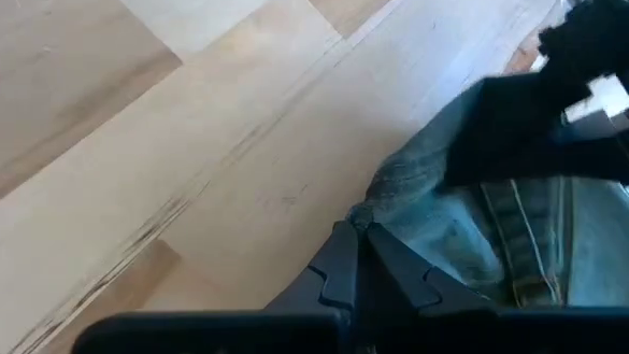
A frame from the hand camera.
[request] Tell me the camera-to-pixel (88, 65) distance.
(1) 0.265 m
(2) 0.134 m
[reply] 2
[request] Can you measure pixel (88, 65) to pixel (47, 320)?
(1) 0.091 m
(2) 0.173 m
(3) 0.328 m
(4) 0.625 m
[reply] 1
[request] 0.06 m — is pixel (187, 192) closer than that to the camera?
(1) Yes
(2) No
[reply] 2
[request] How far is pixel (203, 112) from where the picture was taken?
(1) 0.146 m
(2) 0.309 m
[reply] 1
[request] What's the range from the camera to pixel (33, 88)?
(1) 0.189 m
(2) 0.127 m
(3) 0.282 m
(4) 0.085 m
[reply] 2
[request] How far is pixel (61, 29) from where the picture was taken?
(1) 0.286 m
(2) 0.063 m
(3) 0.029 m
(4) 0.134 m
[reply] 4
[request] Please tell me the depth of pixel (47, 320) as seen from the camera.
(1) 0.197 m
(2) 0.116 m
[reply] 2
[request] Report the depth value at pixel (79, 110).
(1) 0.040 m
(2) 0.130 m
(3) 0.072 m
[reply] 2
